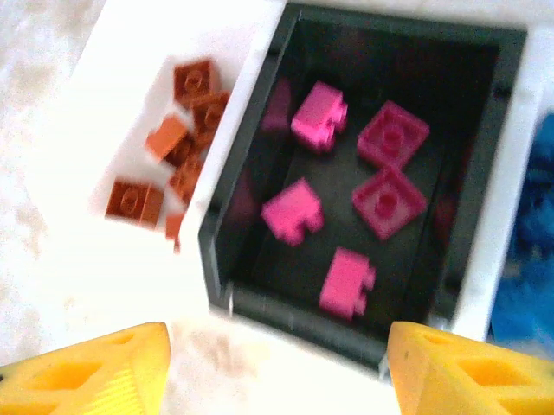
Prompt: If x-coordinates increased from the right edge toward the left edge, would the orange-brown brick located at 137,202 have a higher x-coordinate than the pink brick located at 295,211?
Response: yes

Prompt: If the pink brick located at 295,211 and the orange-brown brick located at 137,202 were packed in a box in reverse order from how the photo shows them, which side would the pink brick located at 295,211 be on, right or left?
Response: left

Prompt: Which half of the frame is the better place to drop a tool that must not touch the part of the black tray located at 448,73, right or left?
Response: left

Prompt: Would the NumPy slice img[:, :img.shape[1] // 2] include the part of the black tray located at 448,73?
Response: no

